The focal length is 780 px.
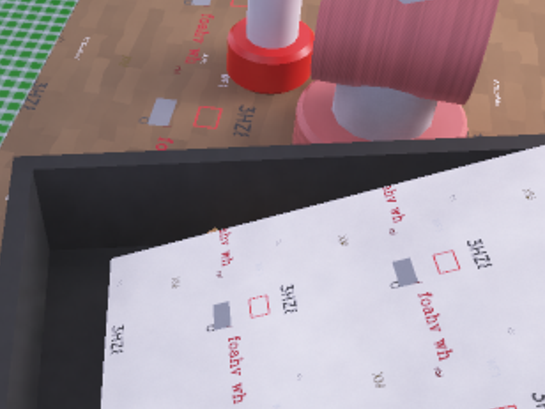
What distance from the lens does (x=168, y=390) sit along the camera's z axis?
36.1cm

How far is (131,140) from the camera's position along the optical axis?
588 mm

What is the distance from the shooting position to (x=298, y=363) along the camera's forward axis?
356 mm

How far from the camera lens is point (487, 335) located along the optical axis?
1.130 feet

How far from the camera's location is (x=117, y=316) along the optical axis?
40.7 centimetres

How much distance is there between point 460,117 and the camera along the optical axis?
57.4cm

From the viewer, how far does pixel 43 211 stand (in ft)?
1.561

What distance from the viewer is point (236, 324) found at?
38.3 cm
